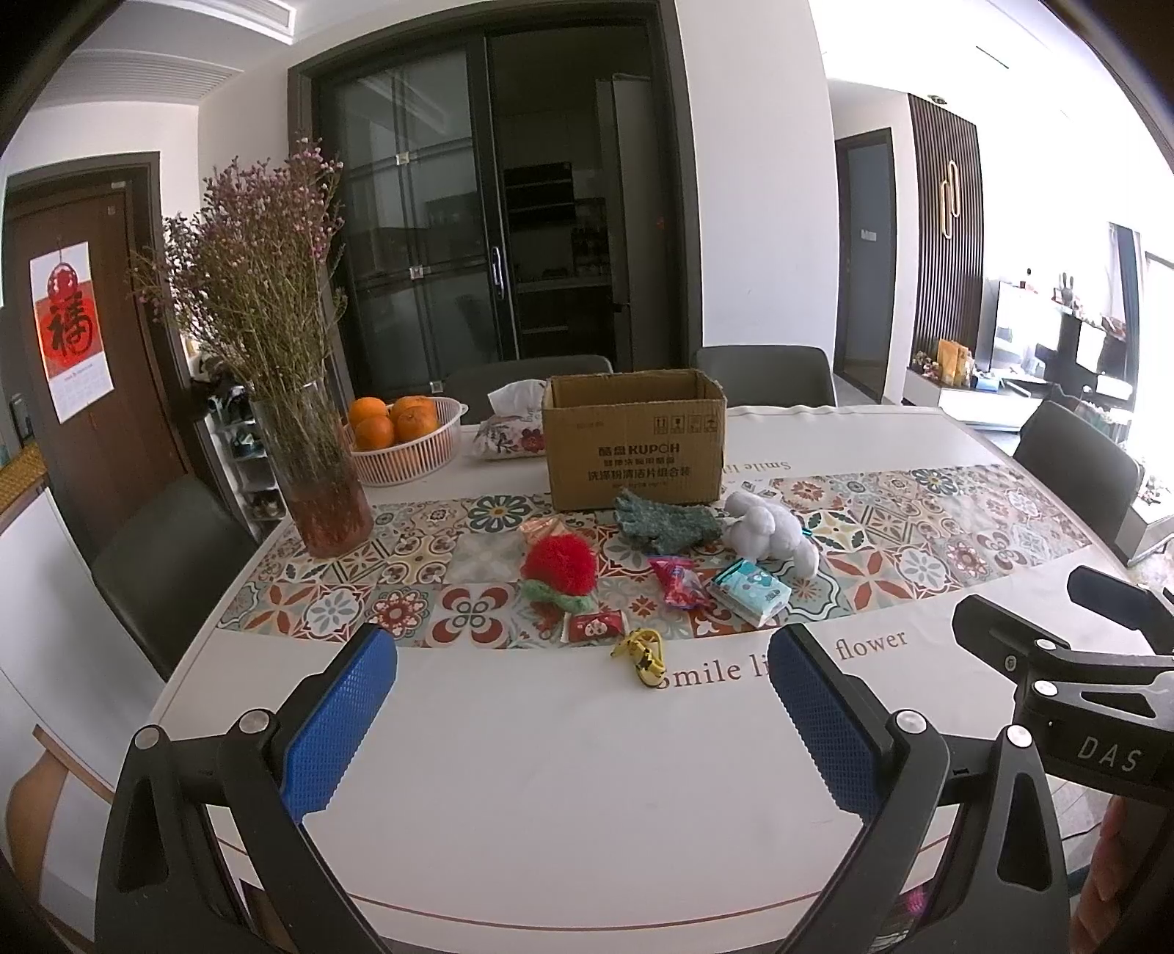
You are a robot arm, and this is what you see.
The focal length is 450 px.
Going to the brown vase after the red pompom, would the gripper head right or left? Left.
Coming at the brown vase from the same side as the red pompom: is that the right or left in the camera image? Right.
